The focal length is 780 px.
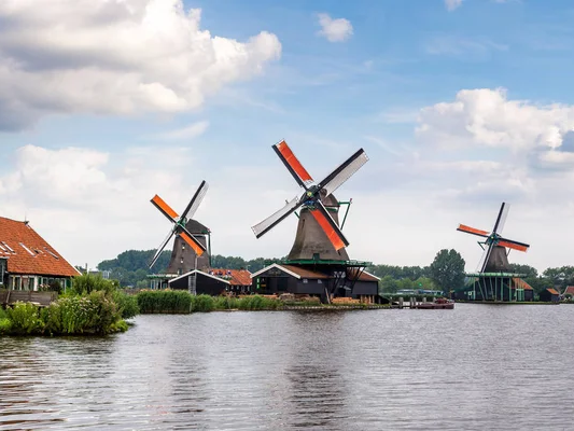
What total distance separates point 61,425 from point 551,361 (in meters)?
22.9

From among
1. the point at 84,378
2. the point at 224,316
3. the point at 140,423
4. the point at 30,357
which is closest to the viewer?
the point at 140,423

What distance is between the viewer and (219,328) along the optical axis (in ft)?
169

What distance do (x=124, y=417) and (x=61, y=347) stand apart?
1608 cm

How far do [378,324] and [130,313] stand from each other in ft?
64.1

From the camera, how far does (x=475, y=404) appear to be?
21.1 m

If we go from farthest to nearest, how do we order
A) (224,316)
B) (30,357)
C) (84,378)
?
(224,316), (30,357), (84,378)

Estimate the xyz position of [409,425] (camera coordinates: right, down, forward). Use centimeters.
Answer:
(283, 482, 1792)

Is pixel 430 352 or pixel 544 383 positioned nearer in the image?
pixel 544 383

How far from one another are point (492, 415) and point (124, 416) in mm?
9022

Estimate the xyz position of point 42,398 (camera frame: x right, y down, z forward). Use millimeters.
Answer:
(-6363, 4752, 20270)

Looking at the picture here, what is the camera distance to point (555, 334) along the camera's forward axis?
52393 mm

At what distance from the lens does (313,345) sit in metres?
39.0

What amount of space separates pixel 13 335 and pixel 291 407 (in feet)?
75.6

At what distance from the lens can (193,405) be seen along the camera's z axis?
20.0 meters

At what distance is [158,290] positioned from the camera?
74.3 m

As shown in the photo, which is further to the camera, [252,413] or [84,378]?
[84,378]

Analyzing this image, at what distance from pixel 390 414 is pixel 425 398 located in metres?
2.93

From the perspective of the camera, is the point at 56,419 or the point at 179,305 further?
the point at 179,305

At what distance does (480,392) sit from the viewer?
76.4 ft

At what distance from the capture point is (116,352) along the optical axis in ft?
105

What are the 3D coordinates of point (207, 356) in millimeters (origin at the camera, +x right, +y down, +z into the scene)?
(-3342, 5896, 32658)

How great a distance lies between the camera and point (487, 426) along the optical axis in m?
18.0
